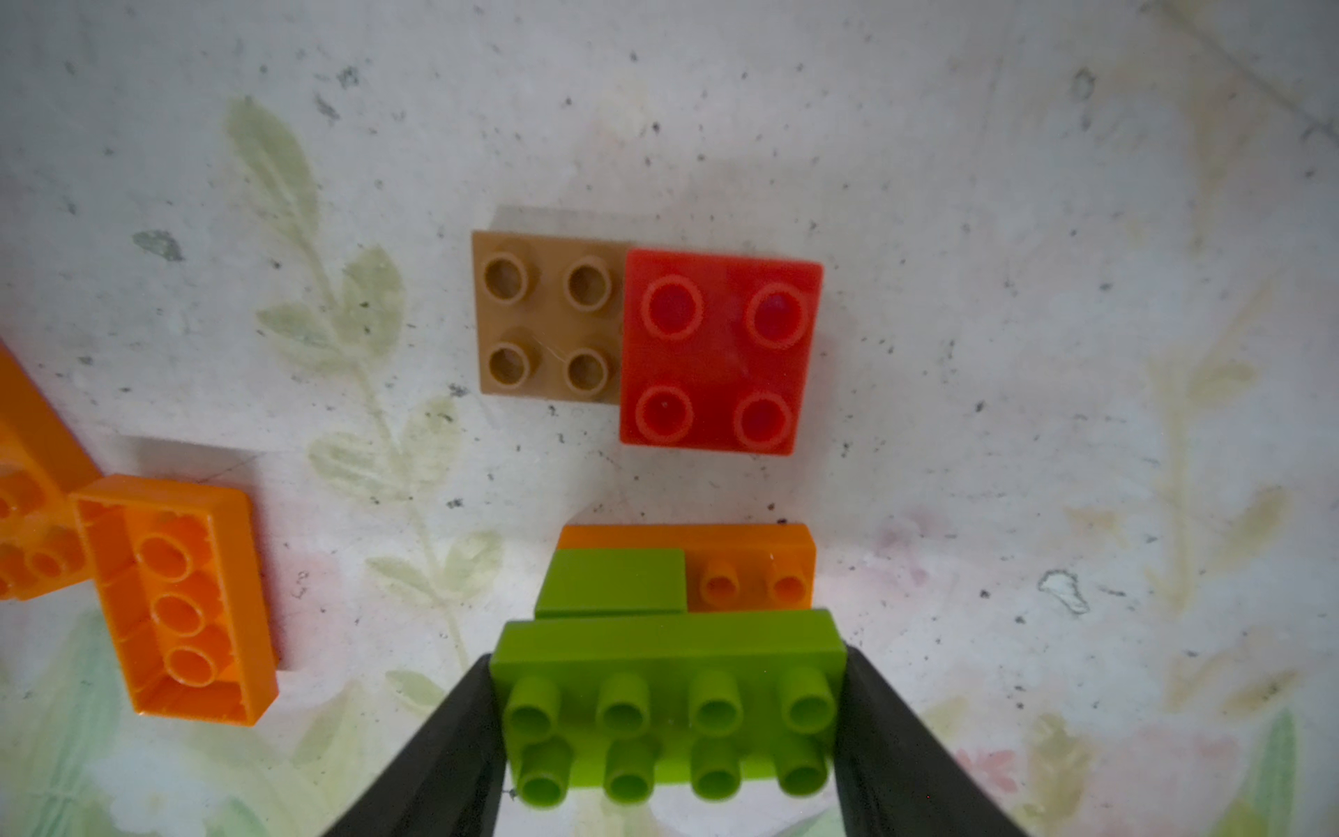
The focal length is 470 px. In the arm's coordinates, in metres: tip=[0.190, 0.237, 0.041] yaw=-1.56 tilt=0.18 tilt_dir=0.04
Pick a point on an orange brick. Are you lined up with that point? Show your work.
Orange brick: at (753, 558)
Where the gripper would land: (666, 677)
Gap right in the image ≈ 0.020 m
Gap up in the image ≈ 0.012 m
Image right, in the arm's axes = (cos(yaw), sin(yaw)) = (cos(-1.56), sin(-1.56)) = (0.011, -1.000)
Image up, in the arm's axes = (-sin(yaw), cos(yaw)) = (1.000, 0.011)
Move = gap right · image right + gap up · image up = 0.020 · (0.011, -1.000) + 0.012 · (1.000, 0.011) = (0.012, -0.020) m
New position = tip + move = (0.190, 0.237) + (0.012, -0.020) = (0.202, 0.217) m
Distance to move = √(0.012² + (-0.020)²) = 0.023 m
Lined up (within 0.02 m)? 0.023 ≥ 0.02, so no
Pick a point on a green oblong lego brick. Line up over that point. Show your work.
Green oblong lego brick: at (667, 697)
Where the gripper would land: (666, 677)
Gap right in the image ≈ 0.000 m
Gap up in the image ≈ 0.005 m (measured parallel to the ground, though from here the point appears below the landing spot)
Image right, in the arm's axes = (cos(yaw), sin(yaw)) = (cos(-1.56), sin(-1.56)) = (0.011, -1.000)
Image up, in the arm's axes = (-sin(yaw), cos(yaw)) = (1.000, 0.011)
Move = gap right · image right + gap up · image up = 0.000 · (0.011, -1.000) + 0.005 · (1.000, 0.011) = (0.005, 0.000) m
New position = tip + move = (0.190, 0.237) + (0.005, 0.000) = (0.195, 0.237) m
Distance to move = √(0.005² + 0.000²) = 0.005 m
Lined up before the move (within 0.02 m)? 0.005 < 0.02, so yes
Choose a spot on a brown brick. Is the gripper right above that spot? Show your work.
Brown brick: at (549, 310)
Where the gripper would land: (666, 677)
Gap right in the image ≈ -0.024 m
Gap up in the image ≈ 0.066 m
Image right, in the arm's axes = (cos(yaw), sin(yaw)) = (cos(-1.56), sin(-1.56)) = (0.011, -1.000)
Image up, in the arm's axes = (-sin(yaw), cos(yaw)) = (1.000, 0.011)
Move = gap right · image right + gap up · image up = -0.024 · (0.011, -1.000) + 0.066 · (1.000, 0.011) = (0.066, 0.025) m
New position = tip + move = (0.190, 0.237) + (0.066, 0.025) = (0.256, 0.262) m
Distance to move = √(0.066² + 0.025²) = 0.071 m
Lined up (within 0.02 m)? 0.071 ≥ 0.02, so no
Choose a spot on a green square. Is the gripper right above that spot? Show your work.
Green square: at (611, 579)
Where the gripper would land: (666, 677)
Gap right in the image ≈ -0.013 m
Gap up in the image ≈ 0.013 m
Image right, in the arm's axes = (cos(yaw), sin(yaw)) = (cos(-1.56), sin(-1.56)) = (0.011, -1.000)
Image up, in the arm's axes = (-sin(yaw), cos(yaw)) = (1.000, 0.011)
Move = gap right · image right + gap up · image up = -0.013 · (0.011, -1.000) + 0.013 · (1.000, 0.011) = (0.013, 0.013) m
New position = tip + move = (0.190, 0.237) + (0.013, 0.013) = (0.203, 0.250) m
Distance to move = √(0.013² + 0.013²) = 0.018 m
Lined up (within 0.02 m)? 0.018 < 0.02, so yes
